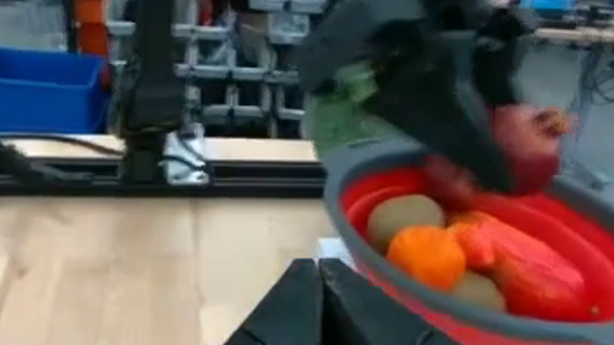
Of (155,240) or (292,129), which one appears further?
(292,129)

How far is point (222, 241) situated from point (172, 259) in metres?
0.067

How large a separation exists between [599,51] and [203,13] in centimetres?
192.9

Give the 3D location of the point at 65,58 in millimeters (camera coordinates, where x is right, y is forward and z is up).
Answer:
(-1068, 2394, 505)

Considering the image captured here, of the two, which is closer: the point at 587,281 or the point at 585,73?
the point at 587,281

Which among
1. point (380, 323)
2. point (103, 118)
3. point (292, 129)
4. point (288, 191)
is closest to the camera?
point (380, 323)

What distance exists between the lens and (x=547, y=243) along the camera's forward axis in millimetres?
409

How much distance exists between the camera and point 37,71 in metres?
2.392

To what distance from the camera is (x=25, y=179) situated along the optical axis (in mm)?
672

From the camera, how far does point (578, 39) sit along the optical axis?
2.568 m

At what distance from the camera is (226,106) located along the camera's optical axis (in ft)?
8.125

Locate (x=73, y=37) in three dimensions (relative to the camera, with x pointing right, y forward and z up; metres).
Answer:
(-1.136, 2.646, 0.658)

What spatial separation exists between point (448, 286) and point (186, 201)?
0.461m

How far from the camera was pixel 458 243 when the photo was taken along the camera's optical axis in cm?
34.5

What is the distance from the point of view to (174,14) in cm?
61.6

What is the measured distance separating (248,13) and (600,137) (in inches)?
98.24

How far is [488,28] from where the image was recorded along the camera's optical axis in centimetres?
32.7

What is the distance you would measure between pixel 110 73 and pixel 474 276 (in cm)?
233.3

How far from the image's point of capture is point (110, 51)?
8.696ft

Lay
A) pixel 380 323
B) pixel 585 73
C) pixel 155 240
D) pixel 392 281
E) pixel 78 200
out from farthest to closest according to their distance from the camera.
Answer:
pixel 585 73, pixel 78 200, pixel 155 240, pixel 392 281, pixel 380 323

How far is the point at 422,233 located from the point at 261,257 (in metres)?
0.332

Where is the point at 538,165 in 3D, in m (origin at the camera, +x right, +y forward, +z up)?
(0.110, 0.278, 0.003)

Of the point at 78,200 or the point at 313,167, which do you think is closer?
the point at 78,200
